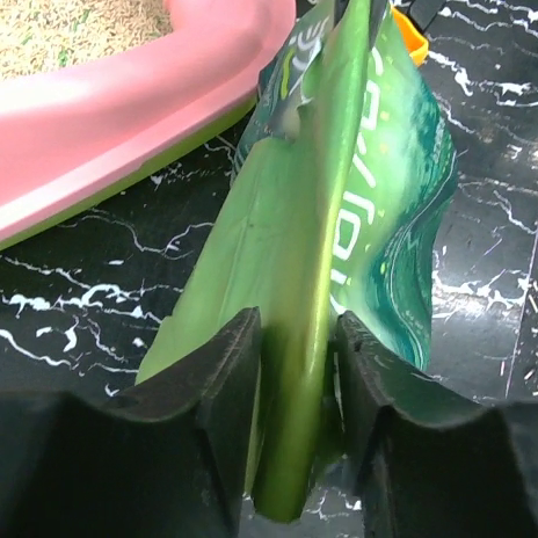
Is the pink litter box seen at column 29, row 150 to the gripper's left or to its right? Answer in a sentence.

To center on the pink litter box, the arm must translate left.

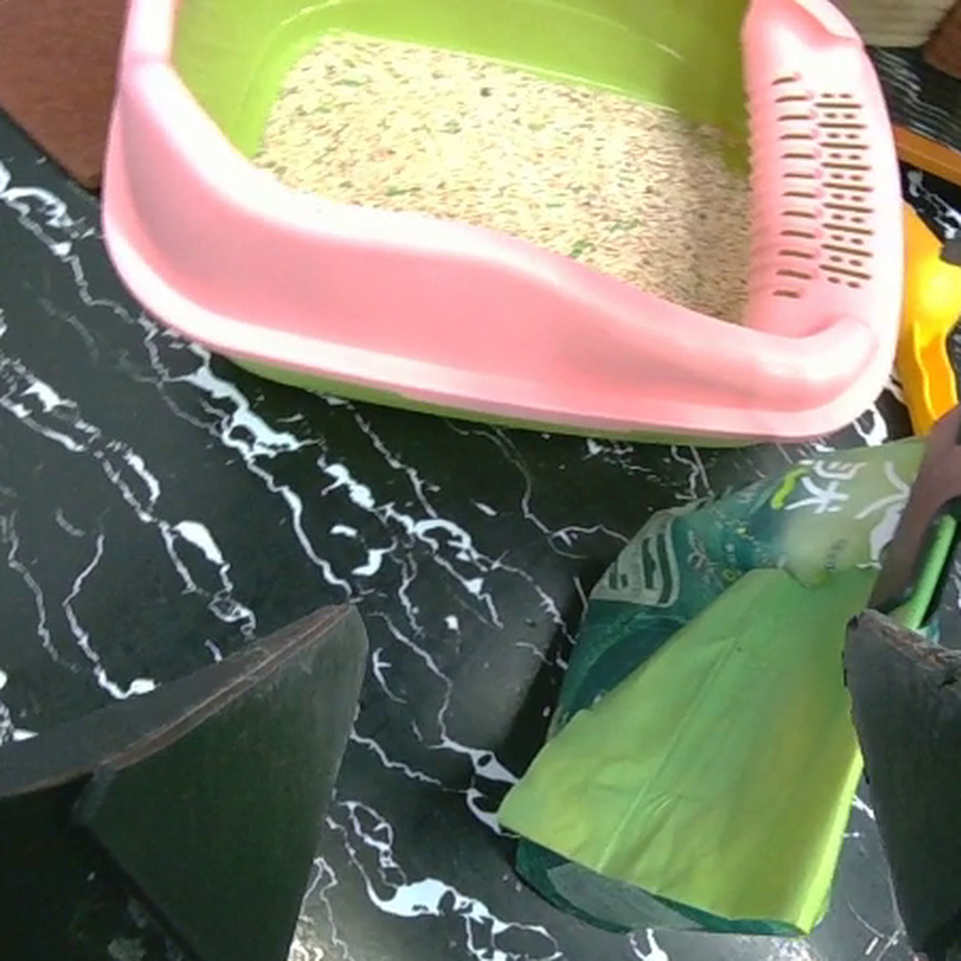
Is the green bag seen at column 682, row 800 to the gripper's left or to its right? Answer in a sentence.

To center on the green bag, the arm must translate right.

